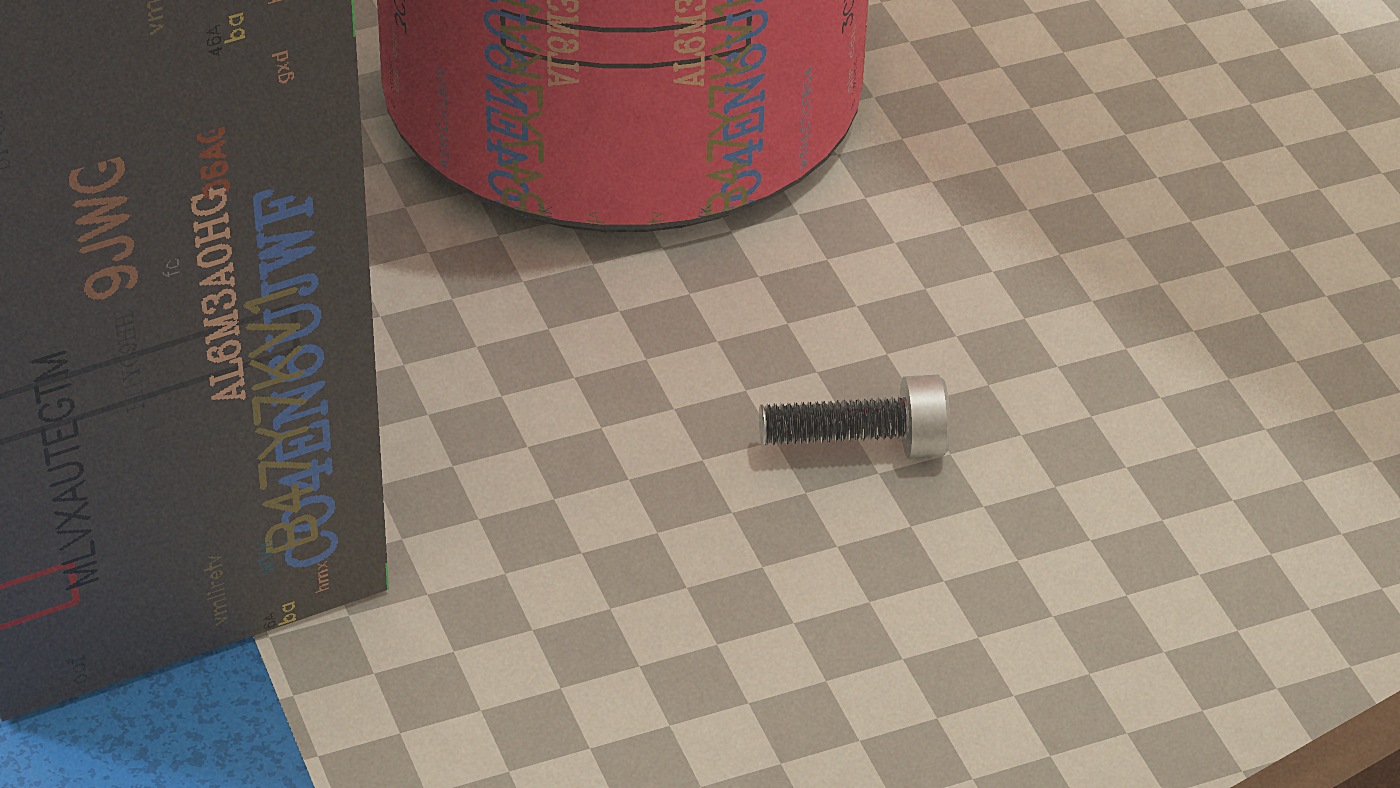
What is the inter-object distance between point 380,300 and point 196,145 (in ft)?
0.355

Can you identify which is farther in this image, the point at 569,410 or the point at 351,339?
the point at 569,410

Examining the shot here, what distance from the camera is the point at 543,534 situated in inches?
18.49

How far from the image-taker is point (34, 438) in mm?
414

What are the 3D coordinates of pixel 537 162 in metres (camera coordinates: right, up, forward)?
(-0.024, 0.034, 0.503)

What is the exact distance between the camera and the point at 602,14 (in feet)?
1.582

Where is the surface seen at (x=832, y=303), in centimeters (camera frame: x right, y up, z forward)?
(1.9, 1.3, 50.5)

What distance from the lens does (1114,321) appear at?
503 millimetres

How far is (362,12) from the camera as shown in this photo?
0.553 metres

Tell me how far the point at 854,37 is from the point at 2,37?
17.2 cm

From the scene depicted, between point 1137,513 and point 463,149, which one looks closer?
point 1137,513

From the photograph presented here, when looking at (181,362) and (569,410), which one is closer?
(181,362)

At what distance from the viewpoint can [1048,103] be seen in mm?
539

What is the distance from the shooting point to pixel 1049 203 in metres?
0.522

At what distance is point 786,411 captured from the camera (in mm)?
476

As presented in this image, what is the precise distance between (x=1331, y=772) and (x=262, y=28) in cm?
14.9

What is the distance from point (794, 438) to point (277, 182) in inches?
3.90
